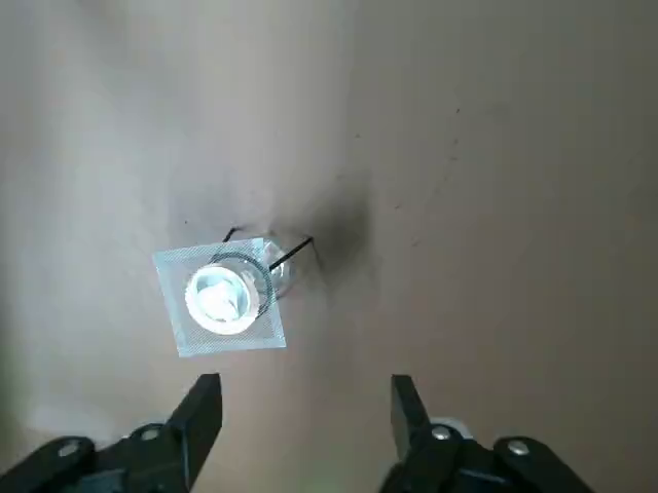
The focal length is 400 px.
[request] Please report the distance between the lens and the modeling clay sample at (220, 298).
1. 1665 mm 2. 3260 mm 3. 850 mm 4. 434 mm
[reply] 4
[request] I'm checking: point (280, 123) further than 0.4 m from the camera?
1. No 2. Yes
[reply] 2
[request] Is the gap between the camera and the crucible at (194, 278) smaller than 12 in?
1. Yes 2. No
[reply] 2
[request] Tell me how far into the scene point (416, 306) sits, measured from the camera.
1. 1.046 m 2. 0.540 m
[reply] 2
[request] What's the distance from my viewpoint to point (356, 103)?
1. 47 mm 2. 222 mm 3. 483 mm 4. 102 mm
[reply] 3
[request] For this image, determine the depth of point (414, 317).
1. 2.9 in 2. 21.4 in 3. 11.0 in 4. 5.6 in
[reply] 2
